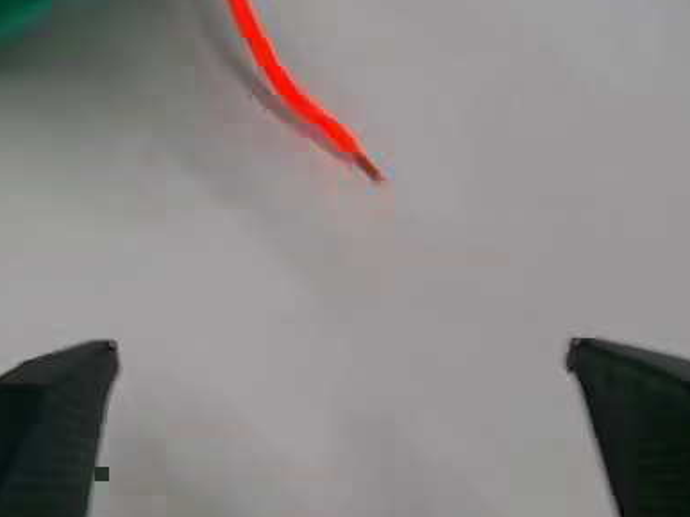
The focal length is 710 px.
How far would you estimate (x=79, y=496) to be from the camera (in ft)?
0.263

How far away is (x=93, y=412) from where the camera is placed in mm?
89

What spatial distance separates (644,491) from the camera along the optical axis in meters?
0.086

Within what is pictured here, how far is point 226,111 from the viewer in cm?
20.8

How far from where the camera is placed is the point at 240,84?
21.3 centimetres

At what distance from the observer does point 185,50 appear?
205mm

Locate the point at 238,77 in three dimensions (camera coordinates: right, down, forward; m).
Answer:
(-0.032, -0.054, 0.213)

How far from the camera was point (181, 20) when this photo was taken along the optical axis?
0.207 metres

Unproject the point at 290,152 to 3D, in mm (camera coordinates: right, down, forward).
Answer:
(-17, -32, 214)

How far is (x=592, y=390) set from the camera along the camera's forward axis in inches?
3.95

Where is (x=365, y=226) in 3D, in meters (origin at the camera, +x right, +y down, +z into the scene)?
(0.006, -0.010, 0.217)

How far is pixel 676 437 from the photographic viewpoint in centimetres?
8.0
